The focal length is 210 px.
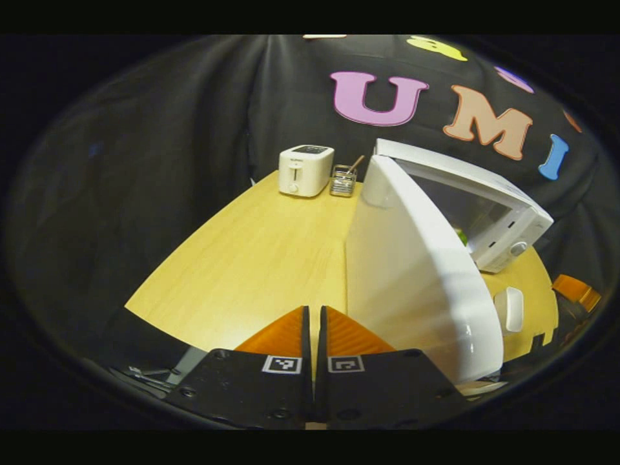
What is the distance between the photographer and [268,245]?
1.413ft

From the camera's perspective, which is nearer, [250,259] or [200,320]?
[200,320]

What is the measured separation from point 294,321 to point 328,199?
52.9cm

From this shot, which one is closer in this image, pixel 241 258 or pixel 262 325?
pixel 262 325

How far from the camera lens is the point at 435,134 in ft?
1.72

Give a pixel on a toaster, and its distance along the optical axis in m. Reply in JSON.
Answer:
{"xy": [304, 169], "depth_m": 0.532}

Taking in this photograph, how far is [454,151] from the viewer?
0.54 m

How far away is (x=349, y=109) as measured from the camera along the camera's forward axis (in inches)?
22.74

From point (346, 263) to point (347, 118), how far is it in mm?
559

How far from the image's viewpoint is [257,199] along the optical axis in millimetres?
580

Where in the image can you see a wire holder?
(343, 183)

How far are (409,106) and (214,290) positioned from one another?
782mm

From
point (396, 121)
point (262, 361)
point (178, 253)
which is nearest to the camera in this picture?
point (262, 361)

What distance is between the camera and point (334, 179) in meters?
0.63

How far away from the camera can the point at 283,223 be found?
0.50 meters

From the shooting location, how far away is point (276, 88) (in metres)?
0.58

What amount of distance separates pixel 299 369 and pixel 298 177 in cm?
53.9

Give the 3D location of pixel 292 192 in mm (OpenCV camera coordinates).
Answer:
(-52, -131, 586)

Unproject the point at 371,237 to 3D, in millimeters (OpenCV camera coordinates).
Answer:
(80, 7, 261)
